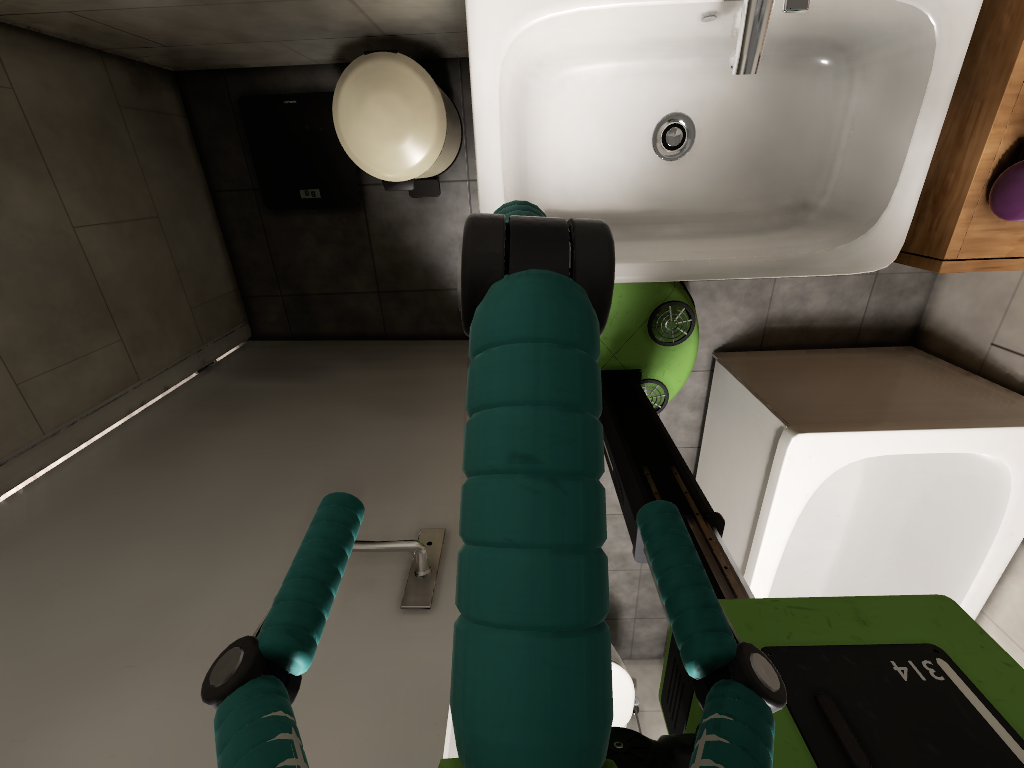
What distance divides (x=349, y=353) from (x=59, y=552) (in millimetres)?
864

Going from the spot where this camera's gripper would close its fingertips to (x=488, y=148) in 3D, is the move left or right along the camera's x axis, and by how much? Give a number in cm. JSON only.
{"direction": "left", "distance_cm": 2.9}

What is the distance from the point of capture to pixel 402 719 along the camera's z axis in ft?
1.613

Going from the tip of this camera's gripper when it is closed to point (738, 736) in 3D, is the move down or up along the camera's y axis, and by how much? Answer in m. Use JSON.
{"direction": "down", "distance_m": 0.054}

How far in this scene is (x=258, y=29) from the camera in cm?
93.7

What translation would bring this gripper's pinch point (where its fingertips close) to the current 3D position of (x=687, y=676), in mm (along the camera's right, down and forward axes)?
(160, 248, 276)

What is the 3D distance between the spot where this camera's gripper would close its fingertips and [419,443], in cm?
88.7

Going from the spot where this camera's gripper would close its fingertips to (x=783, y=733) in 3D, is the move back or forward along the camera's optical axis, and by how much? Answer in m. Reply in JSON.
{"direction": "forward", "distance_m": 0.209}

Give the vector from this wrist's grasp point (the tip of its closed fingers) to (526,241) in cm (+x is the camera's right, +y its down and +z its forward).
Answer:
(0.3, -3.0, -8.4)

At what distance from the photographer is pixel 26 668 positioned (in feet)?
1.783

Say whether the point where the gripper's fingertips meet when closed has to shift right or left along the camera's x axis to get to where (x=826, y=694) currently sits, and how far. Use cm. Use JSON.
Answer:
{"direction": "right", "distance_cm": 25.1}

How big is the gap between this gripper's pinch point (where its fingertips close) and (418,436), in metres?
0.913

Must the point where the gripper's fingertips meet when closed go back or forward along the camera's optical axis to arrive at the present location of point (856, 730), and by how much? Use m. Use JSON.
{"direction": "forward", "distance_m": 0.207}

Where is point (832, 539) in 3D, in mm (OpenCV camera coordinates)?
(1283, 623, 1807)

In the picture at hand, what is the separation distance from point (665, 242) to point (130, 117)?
4.317 feet

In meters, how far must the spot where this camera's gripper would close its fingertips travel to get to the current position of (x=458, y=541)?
0.648

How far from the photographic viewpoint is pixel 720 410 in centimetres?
152.6

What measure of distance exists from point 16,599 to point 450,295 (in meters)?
1.178

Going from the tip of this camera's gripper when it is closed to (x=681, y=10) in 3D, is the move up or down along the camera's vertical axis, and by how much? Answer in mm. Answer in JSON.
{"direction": "up", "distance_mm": 465}

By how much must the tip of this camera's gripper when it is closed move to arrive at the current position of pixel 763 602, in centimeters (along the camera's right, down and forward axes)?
(24.7, 19.7, 30.9)
